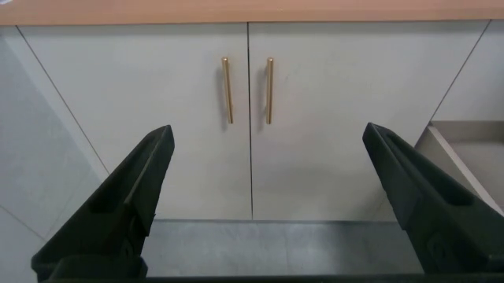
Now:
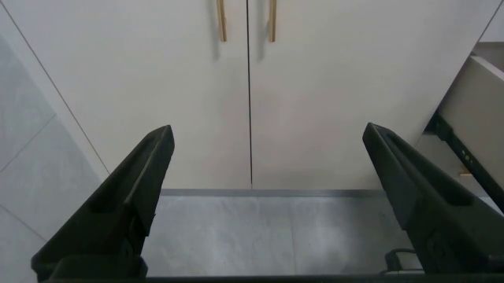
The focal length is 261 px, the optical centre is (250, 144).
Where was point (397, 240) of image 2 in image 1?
[378, 264]
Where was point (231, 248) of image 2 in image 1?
[234, 270]
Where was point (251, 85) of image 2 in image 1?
[252, 147]
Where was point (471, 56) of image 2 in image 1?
[428, 126]
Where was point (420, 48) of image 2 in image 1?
[387, 123]
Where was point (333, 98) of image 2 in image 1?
[319, 156]
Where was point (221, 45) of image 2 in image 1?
[228, 124]
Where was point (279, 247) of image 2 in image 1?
[276, 269]
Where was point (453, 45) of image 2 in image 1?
[414, 122]
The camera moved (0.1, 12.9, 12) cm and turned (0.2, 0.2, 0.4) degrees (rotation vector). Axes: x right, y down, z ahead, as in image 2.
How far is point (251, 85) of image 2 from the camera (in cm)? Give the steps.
Same point in image 1: (252, 147)
Lens distortion: small
With the camera's turn undone = (252, 147) rotated by (-0.2, -0.2, -0.4) degrees = (251, 148)
Disparity in y = 148 - 85 = 63 px
Pixels from centre = 148 - 144 = 4 px
Depth = (focal length * move down - pixels from centre * move ahead) / disparity = (261 * 12.9 - 4 * 12) / 63 = (3366.9 - 48) / 63 = 3318.9 / 63 = 52.7 cm
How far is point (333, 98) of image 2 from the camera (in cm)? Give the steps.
Same point in image 1: (319, 156)
Lens distortion: small
With the camera's turn undone = (319, 156) rotated by (-0.2, -0.2, -0.4) degrees = (318, 156)
Disparity in y = 156 - 98 = 58 px
Pixels from centre = 156 - 144 = 12 px
Depth = (focal length * move down - pixels from centre * move ahead) / disparity = (261 * 12.9 - 12 * 12) / 58 = (3366.9 - 144) / 58 = 3222.9 / 58 = 55.6 cm
